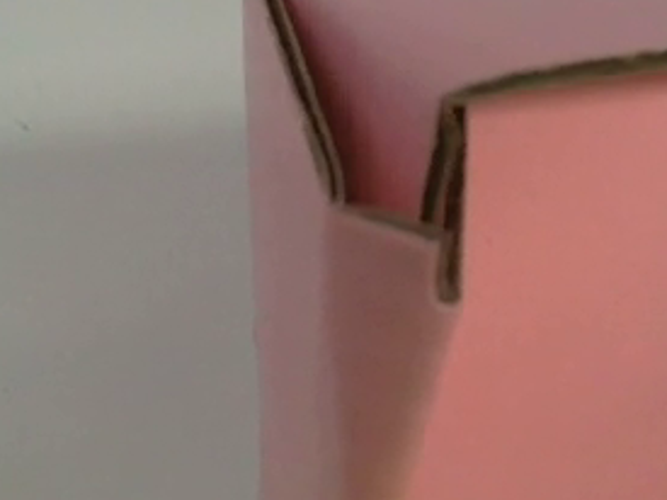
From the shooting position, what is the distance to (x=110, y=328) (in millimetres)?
360

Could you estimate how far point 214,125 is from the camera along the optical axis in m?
0.445

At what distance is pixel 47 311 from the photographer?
1.171 feet

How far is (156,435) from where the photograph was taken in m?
0.337

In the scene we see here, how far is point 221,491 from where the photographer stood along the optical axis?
330 millimetres

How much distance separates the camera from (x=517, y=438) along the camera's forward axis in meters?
0.141

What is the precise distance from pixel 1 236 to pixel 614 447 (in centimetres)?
28.7

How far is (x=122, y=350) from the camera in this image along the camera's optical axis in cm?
35.5

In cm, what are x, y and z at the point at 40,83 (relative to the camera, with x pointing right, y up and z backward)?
(-13.2, 7.5, -43.1)

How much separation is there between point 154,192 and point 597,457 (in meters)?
0.293

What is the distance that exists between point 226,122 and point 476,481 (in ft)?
1.074

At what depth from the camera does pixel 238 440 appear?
0.344 m

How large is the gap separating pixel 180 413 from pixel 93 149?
0.134 meters

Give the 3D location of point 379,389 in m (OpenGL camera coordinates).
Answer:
(0.003, -0.008, -0.056)

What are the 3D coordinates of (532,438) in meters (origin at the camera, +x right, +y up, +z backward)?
(0.030, -0.028, -0.141)

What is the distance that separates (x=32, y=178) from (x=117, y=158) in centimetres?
3.8

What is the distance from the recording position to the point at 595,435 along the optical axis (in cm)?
14.4
